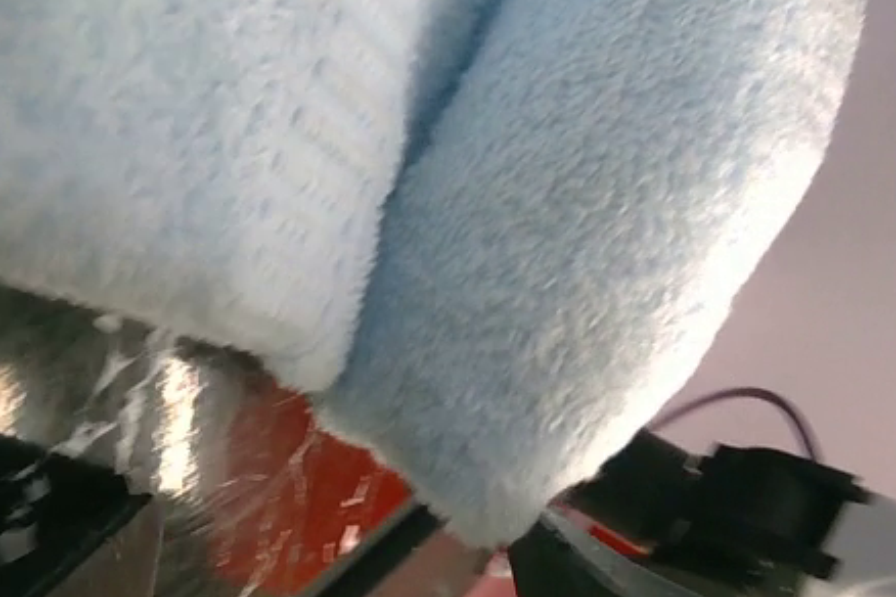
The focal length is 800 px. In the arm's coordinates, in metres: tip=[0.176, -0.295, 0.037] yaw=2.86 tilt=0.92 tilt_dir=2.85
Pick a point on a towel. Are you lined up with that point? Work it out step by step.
Towel: at (526, 303)
Spot straight below the gripper: (209, 437)
Offset right in the picture ≈ 0.024 m
Offset up in the picture ≈ 0.047 m
Picture right, in the arm's axes = (cos(yaw), sin(yaw)) = (cos(2.86), sin(2.86)) = (-0.961, 0.278)
Picture up, in the arm's axes = (-sin(yaw), cos(yaw)) = (-0.278, -0.961)
Move = offset right × picture right + offset up × picture up = 0.024 × (-0.961, 0.278) + 0.047 × (-0.278, -0.961) = (-0.036, -0.038) m
New position = tip + move = (0.176, -0.295) + (-0.036, -0.038) = (0.140, -0.333) m
Length of the move = √((-0.036)² + (-0.038)²) = 0.052 m
Lined up (within 0.02 m)? 0.052 ≥ 0.02, so no
